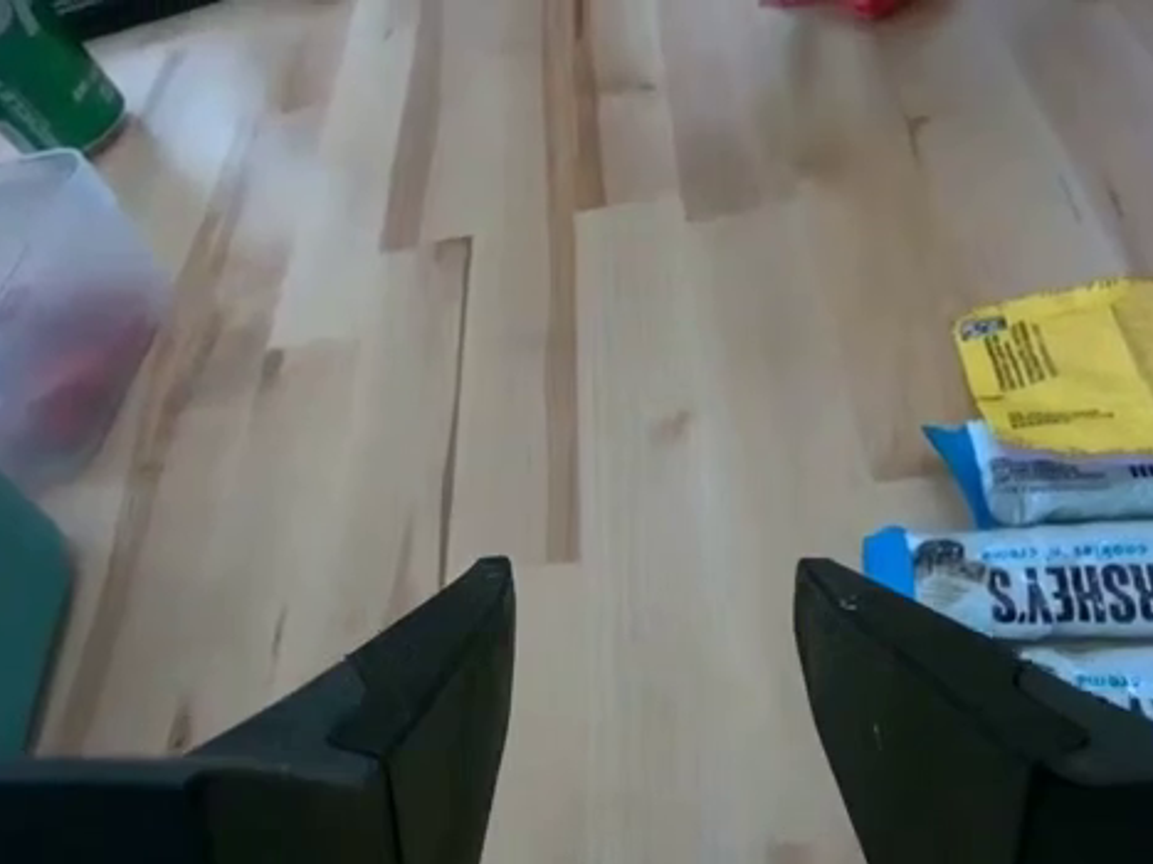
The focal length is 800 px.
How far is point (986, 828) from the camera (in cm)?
6.4
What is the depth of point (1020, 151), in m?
0.284
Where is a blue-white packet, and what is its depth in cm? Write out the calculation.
Location: (1117, 581)
Edge pixels: (1078, 524), (1080, 640)
Span in pixels = √((1080 − 1078)² + (640 − 524)²) = 116 px
Real span ≈ 2.9 cm
Distance = focal length × real span ÷ span in pixels = 800 × 2.9 ÷ 116 = 20.0 cm
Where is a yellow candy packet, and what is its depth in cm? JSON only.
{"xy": [1129, 369], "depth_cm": 21.6}
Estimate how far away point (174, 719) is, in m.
0.247
